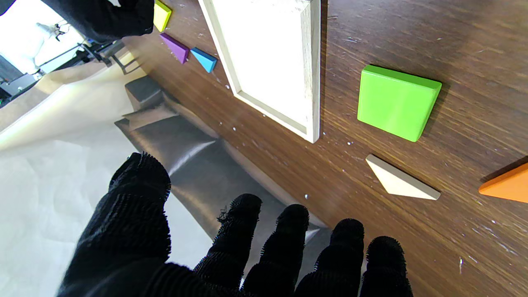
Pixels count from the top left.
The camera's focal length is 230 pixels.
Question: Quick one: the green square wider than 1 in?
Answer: yes

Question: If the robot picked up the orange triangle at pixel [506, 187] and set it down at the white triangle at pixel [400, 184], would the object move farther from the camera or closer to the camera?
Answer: farther

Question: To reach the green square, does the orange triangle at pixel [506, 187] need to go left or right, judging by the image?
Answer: left

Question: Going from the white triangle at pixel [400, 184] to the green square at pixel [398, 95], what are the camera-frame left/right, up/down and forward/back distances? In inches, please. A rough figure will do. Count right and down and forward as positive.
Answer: [-2, -3, -2]

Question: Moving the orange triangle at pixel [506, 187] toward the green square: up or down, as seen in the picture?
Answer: up

